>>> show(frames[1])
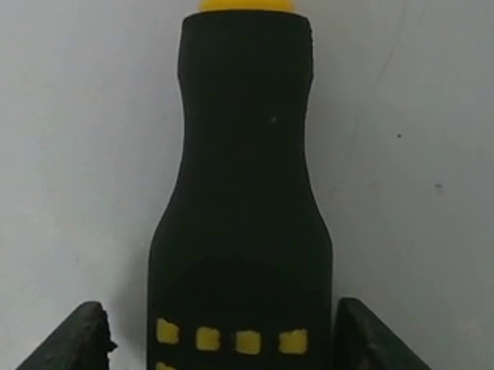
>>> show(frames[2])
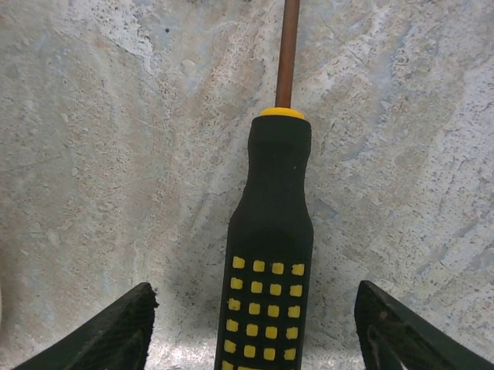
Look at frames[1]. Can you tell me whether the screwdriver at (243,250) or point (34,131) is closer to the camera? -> The screwdriver at (243,250)
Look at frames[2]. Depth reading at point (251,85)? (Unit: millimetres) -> 104mm
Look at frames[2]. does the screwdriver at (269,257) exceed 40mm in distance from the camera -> Yep
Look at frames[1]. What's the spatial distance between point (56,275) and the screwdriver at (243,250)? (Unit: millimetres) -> 44mm
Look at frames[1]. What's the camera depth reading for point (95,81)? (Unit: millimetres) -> 101mm
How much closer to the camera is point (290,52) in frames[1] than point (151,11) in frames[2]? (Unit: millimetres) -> 25mm
